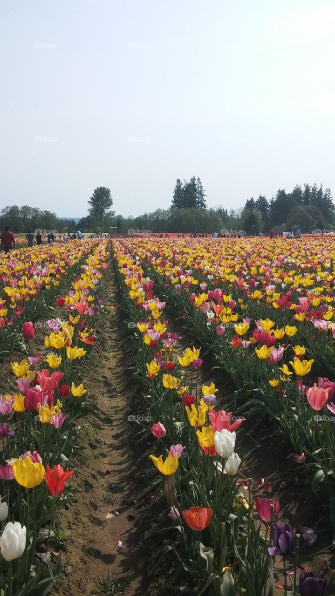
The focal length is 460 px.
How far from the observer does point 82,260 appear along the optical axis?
19.3m

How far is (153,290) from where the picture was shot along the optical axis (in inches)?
536

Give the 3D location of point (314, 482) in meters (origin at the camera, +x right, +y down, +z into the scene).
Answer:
(1.03, 1.30, 3.23)

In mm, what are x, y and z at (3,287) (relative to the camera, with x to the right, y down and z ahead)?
(-3576, -239, 10031)

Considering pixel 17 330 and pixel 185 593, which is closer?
pixel 185 593

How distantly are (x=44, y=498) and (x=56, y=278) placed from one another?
1043 cm

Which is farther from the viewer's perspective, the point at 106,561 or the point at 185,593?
the point at 106,561

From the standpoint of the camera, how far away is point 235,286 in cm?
1011

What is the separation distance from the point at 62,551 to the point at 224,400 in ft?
10.2

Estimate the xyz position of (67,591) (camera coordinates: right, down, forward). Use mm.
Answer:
(-582, 1711, 2684)

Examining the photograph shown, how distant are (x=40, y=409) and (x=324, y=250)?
15.5 meters

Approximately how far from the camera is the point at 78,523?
10.9 ft

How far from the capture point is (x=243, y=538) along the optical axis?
2580 mm

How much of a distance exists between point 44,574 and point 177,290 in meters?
8.12

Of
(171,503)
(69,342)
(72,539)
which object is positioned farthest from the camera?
(69,342)

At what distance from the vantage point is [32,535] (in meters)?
2.41

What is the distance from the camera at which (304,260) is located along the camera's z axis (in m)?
13.4

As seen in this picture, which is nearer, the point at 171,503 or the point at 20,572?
the point at 20,572

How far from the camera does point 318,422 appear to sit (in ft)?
12.1

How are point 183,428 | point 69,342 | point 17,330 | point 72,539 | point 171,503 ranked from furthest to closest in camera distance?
point 17,330 > point 69,342 > point 183,428 > point 72,539 > point 171,503

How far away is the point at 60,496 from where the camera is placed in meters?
3.37

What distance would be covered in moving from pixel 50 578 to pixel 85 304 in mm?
3966

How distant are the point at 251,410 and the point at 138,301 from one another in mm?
2956
